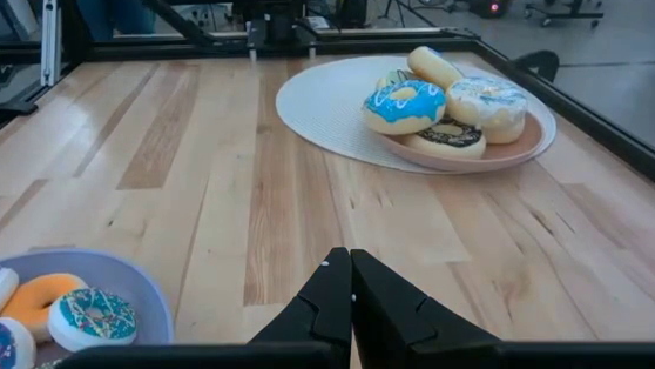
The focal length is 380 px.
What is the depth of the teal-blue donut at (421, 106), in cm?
38.0
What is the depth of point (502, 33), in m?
3.356
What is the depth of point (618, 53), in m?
2.962
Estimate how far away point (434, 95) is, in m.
0.375
